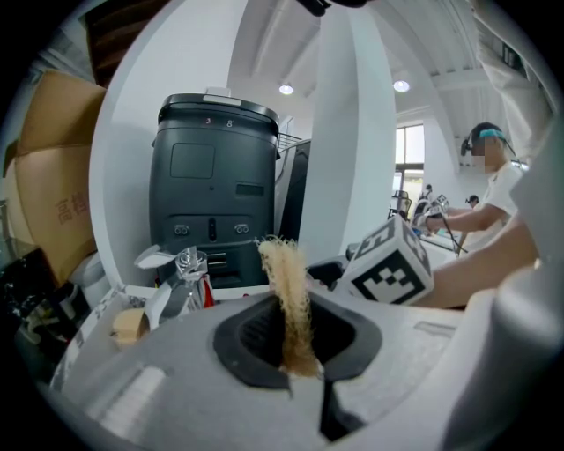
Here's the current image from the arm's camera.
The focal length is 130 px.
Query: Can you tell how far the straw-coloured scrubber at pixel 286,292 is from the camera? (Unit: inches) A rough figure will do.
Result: About 3 inches.
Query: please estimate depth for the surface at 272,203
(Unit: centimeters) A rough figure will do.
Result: About 60 centimeters.
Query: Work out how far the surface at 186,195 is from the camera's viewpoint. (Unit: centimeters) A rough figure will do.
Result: About 39 centimeters.
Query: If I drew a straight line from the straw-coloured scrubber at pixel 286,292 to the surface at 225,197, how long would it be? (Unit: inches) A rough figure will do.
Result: About 18 inches.
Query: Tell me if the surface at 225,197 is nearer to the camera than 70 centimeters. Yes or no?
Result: Yes.
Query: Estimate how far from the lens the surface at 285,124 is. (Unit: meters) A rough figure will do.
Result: About 4.74 meters.
